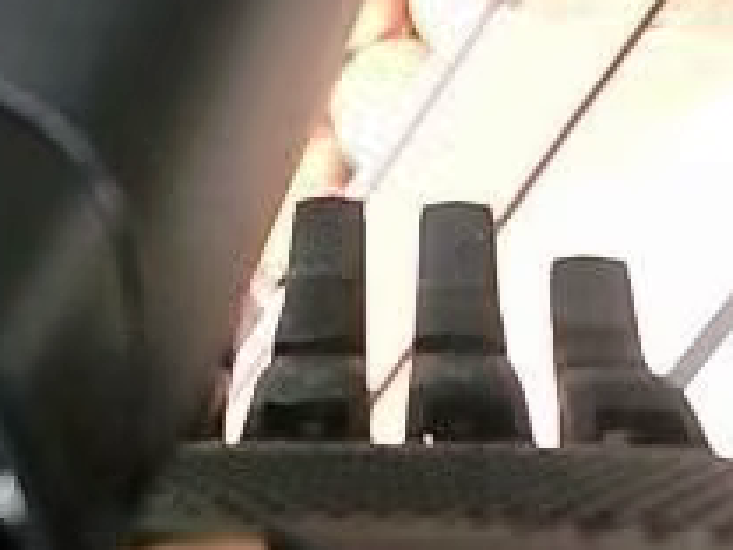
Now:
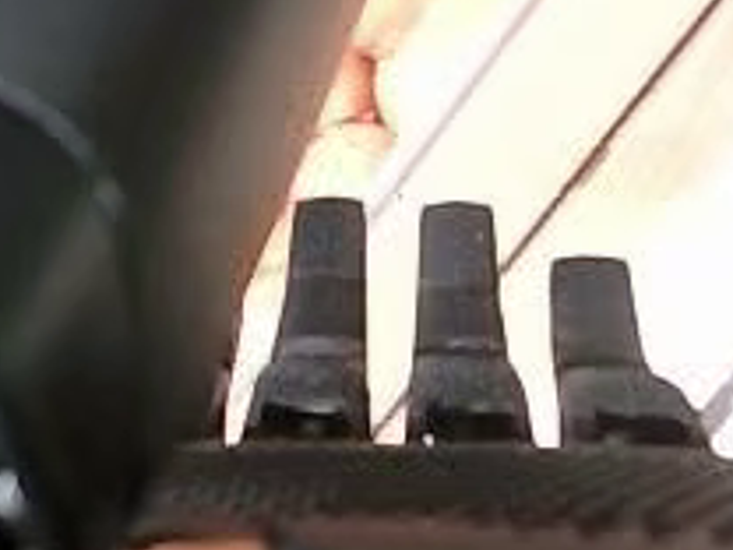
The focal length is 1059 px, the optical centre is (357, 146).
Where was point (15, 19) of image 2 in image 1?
on the gripper
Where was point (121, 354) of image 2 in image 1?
on the gripper
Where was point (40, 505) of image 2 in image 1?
on the gripper
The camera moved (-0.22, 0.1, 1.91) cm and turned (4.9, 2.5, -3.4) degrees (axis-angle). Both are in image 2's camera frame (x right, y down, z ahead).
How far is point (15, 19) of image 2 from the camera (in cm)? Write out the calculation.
In image 1: it moves with the camera, so can't triangulate
Depth by eye ≈ 5.8 cm
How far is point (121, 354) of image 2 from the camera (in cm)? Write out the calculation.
In image 1: it moves with the camera, so can't triangulate
Depth by eye ≈ 5.8 cm
